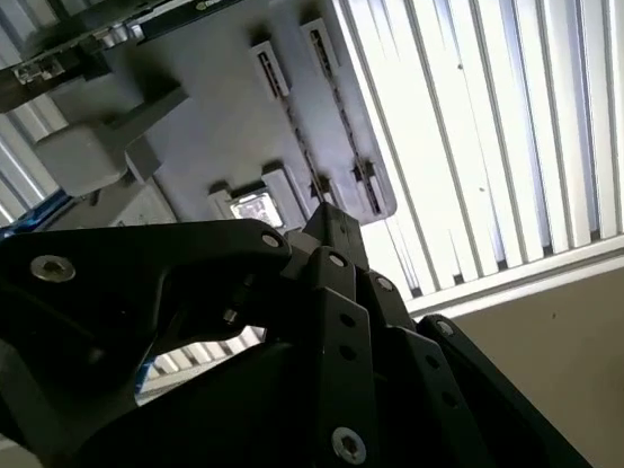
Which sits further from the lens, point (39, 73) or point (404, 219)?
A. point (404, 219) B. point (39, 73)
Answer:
A.
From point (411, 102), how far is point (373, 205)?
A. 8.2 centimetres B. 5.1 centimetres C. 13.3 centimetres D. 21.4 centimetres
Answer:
A.
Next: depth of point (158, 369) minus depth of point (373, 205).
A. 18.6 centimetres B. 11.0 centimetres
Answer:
B.
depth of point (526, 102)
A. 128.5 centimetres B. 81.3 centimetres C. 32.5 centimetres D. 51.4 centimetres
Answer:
C.
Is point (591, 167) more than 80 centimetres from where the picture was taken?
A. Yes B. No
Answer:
B.
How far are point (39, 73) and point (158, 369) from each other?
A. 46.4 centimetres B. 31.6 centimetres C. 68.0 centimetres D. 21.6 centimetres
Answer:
B.
